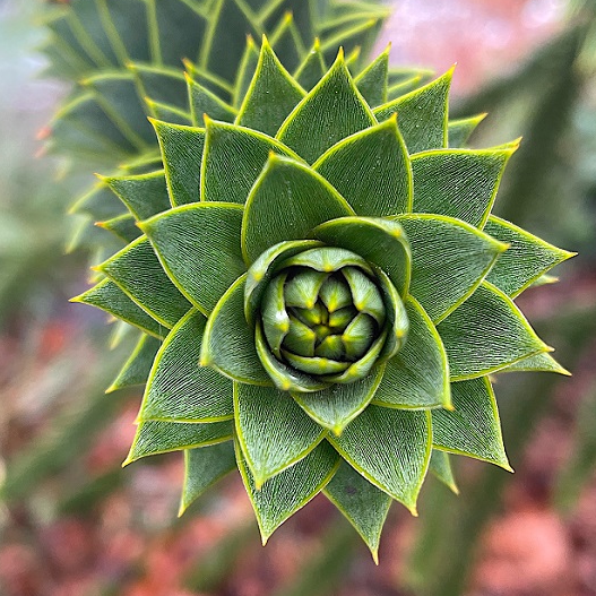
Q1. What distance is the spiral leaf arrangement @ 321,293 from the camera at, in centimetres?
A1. 14.3

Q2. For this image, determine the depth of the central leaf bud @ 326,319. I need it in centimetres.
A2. 14.4

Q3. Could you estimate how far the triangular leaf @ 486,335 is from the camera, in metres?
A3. 0.140

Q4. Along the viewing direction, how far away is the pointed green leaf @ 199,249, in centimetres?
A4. 13.8

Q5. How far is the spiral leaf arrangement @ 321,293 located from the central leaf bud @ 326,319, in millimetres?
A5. 4

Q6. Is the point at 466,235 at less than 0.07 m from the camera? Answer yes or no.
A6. No

